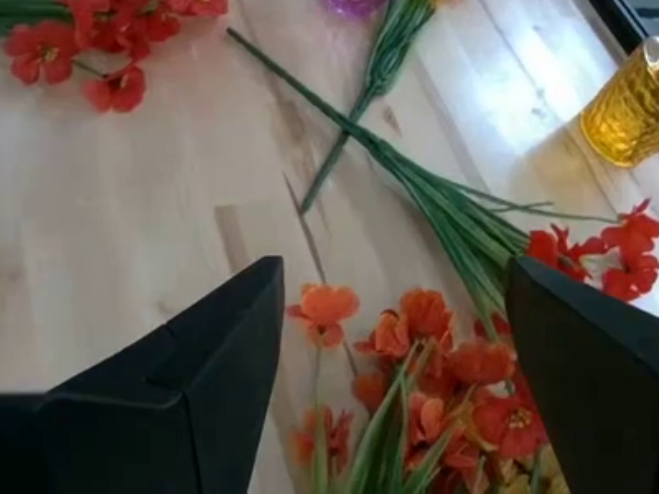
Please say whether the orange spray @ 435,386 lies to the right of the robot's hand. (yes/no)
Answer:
yes
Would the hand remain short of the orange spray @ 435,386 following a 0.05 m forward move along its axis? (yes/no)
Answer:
yes
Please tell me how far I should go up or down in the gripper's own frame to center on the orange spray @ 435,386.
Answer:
0.106 m down
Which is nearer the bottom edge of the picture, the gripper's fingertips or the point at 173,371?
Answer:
the point at 173,371
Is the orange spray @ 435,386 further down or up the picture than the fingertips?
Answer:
down
